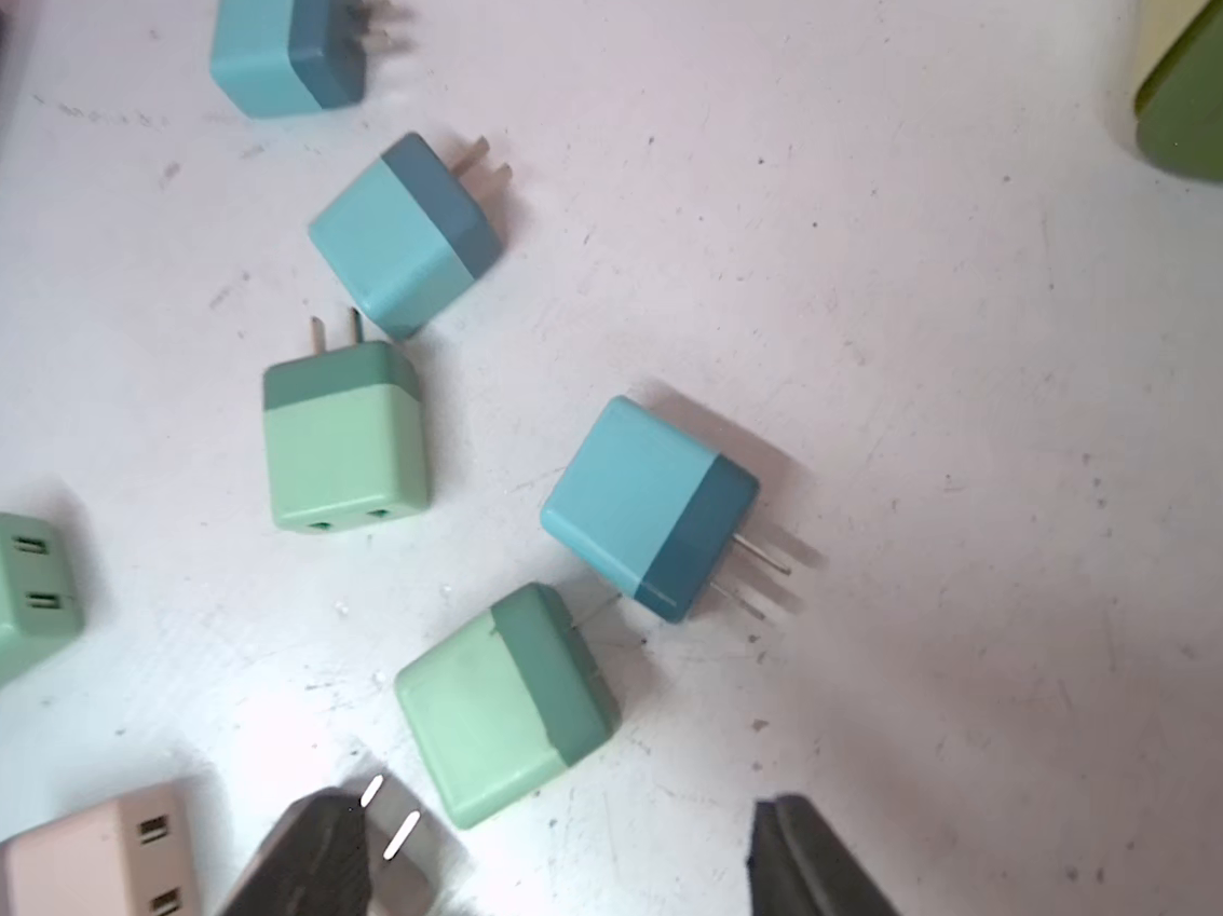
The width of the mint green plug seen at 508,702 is 4.7 cm.
